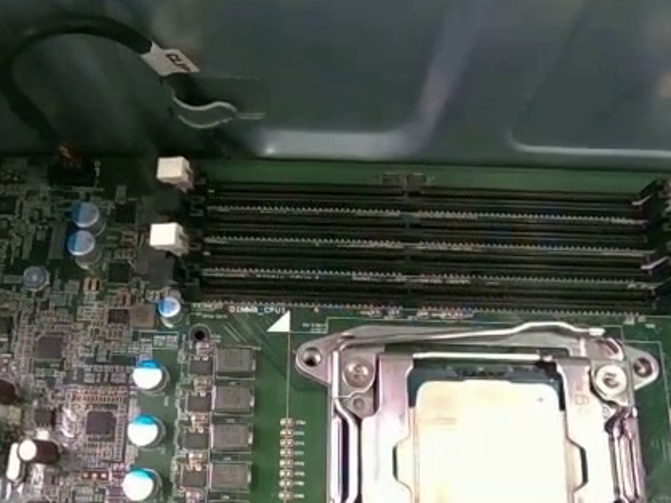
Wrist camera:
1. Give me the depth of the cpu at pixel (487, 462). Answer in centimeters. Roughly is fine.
Maybe 17 cm.
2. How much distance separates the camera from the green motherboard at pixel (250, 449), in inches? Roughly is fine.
It's about 6 in away.
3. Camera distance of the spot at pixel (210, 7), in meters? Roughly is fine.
0.15 m.
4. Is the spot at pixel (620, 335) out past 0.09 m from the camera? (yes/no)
Yes.
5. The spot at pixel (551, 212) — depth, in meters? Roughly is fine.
The spot at pixel (551, 212) sits about 0.20 m away.
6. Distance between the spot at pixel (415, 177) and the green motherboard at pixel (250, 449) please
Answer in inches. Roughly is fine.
The distance is about 4 in.
